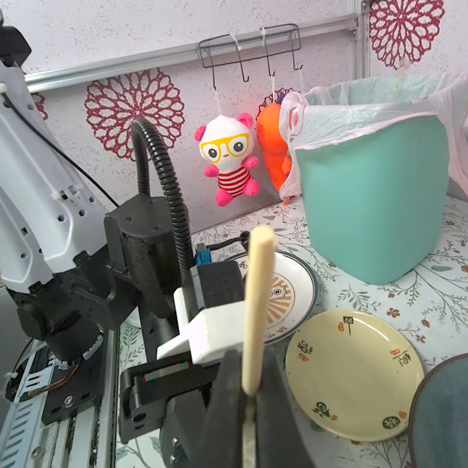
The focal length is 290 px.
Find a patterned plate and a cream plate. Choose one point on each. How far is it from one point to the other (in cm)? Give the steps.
Patterned plate: at (292, 291), depth ≈ 47.1 cm
Cream plate: at (352, 363), depth ≈ 35.5 cm
Difference across the image ≈ 7.6 cm
Depth difference = 47.1 - 35.5 = 11.6 cm
Straight-line distance = √(difference across the image² + depth difference²) = √(7.6² + 11.6²) = 13.9 cm
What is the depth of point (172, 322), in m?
0.22
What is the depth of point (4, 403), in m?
0.40
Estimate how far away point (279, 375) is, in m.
0.08
